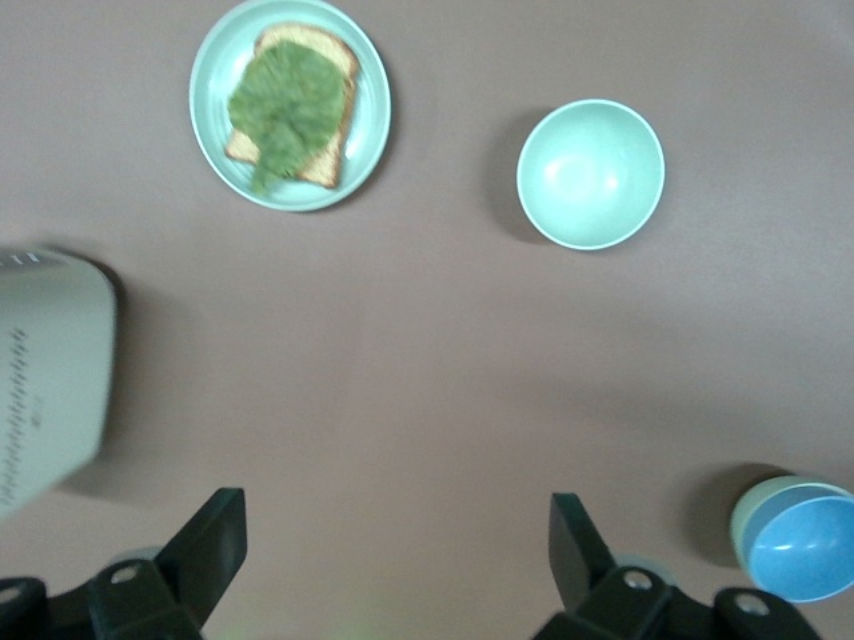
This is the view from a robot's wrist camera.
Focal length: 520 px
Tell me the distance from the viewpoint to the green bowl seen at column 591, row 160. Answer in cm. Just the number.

51

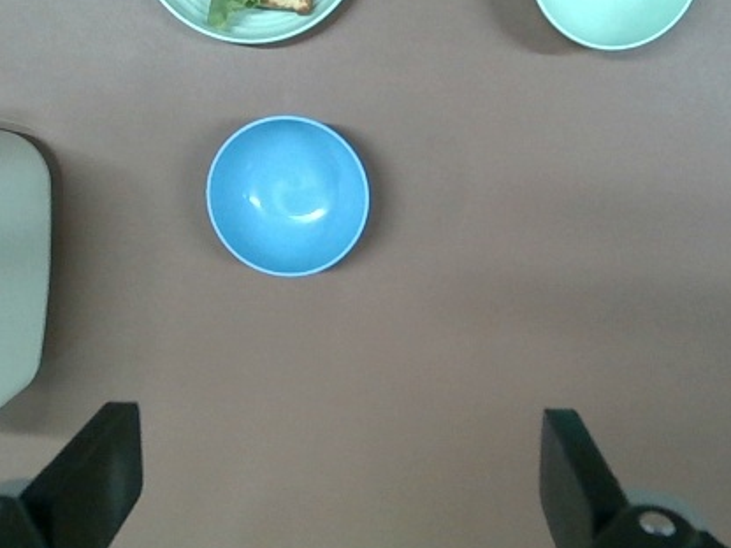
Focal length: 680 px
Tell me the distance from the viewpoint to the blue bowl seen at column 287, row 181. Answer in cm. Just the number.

60

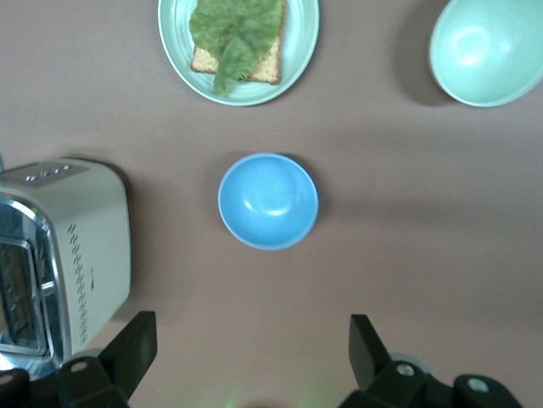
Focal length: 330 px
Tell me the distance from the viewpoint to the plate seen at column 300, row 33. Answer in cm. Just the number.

41

